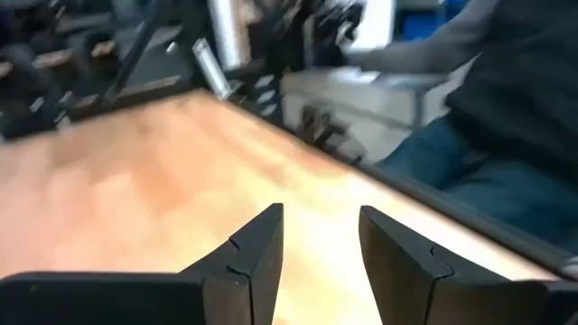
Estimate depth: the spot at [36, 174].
roughly 15 in
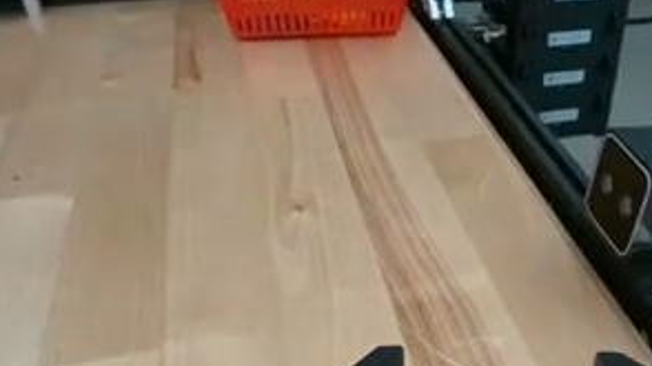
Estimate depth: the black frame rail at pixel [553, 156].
roughly 15 in
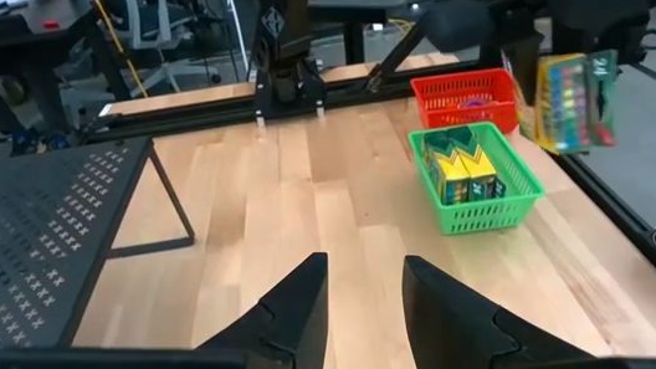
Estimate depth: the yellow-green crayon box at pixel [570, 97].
roughly 13 in
